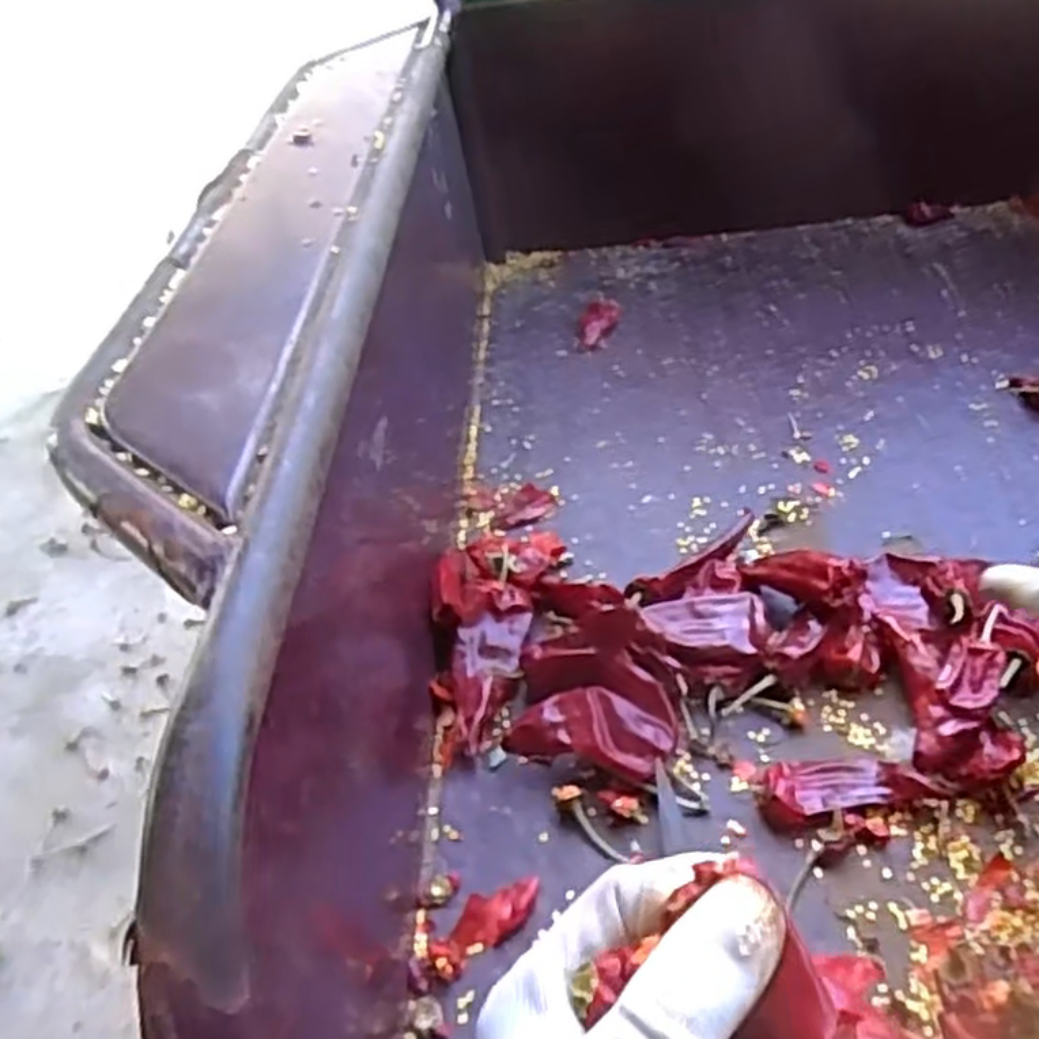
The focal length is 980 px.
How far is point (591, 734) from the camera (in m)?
0.454
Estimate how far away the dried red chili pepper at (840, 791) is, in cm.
44.4
